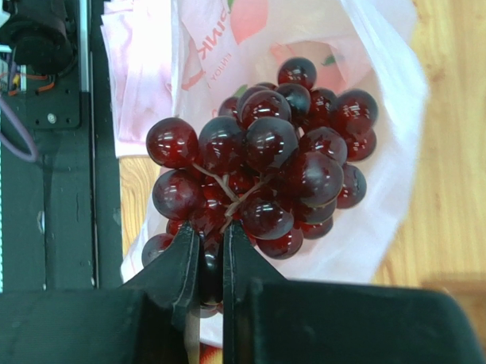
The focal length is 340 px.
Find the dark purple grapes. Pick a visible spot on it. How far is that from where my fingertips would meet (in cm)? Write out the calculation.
Where the fingertips would meet: at (209, 225), depth ≈ 14.9 cm
Dark purple grapes: at (266, 155), depth ≈ 12.2 cm
Ahead = object depth - fingertip depth = 12.2 - 14.9 = -2.7 cm
Right of the fingertips ≈ 2.0 cm
Down from the fingertips ≈ -2.8 cm
Distance = √(ahead² + right² + down²) = √((-2.7)² + 2.0² + (-2.8)²) = 4.4 cm
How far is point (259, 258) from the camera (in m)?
0.095
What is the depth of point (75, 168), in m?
0.459
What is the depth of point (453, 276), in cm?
47.4
